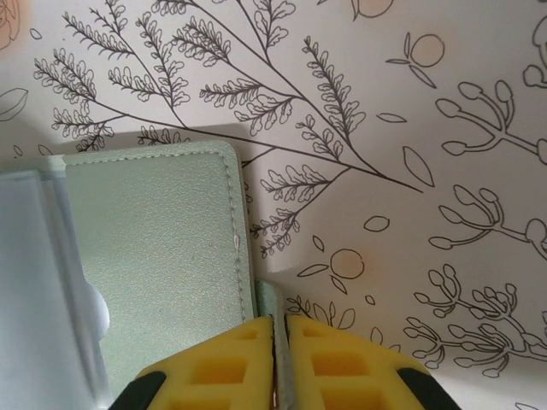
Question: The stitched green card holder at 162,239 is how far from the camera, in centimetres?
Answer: About 9.9 cm.

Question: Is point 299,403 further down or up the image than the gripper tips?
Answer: Down.

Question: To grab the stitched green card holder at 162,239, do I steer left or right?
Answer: Left.

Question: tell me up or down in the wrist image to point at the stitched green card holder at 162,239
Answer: Up.

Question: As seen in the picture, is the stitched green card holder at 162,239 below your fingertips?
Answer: No.

